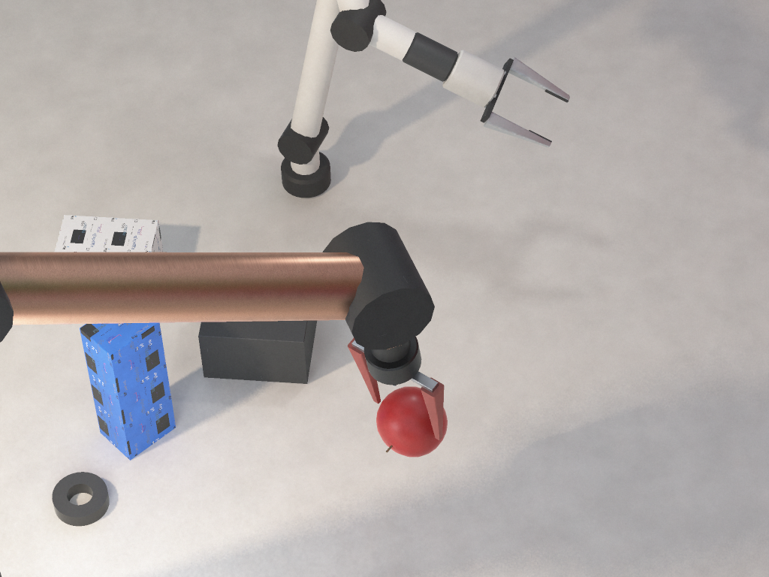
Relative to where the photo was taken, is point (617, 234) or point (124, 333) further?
point (617, 234)

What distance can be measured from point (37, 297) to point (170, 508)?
2.086ft

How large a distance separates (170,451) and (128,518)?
112 millimetres

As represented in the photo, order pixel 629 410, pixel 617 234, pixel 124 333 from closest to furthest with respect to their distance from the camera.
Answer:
pixel 124 333, pixel 629 410, pixel 617 234

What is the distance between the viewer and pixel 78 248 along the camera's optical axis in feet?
9.55

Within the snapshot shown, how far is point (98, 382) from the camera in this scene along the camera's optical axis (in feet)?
8.87

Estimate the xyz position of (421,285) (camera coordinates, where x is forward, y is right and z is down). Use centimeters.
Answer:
(231.3, 3.9, -0.3)

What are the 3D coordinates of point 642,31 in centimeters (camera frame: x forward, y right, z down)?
(327.2, 38.2, -38.1)

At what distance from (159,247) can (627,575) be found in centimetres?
78.1

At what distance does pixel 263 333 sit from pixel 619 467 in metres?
0.48

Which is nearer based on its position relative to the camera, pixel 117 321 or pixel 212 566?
pixel 117 321

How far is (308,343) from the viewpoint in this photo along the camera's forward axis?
2833mm

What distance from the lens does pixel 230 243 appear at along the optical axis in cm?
301.3

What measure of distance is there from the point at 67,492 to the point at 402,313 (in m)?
0.62

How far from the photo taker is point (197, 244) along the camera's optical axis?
3014mm

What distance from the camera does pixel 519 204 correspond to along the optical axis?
304.8 centimetres

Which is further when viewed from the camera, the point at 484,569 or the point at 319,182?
the point at 319,182

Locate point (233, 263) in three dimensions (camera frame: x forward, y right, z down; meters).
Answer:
(2.252, -0.154, -0.026)

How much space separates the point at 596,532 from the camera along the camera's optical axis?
8.821 feet

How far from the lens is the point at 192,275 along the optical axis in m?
2.23

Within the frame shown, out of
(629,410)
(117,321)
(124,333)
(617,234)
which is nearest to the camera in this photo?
(117,321)

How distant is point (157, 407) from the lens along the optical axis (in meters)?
2.75

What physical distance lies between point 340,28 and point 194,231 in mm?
429
